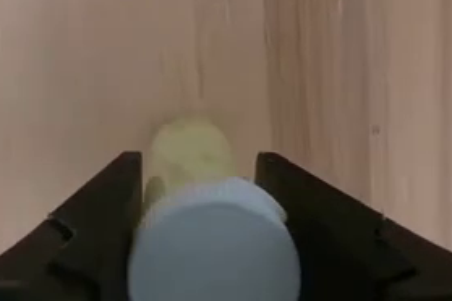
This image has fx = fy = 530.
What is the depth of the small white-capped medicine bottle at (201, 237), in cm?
7.5
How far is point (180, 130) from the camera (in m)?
0.131
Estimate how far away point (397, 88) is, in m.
0.140
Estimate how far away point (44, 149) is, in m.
0.133
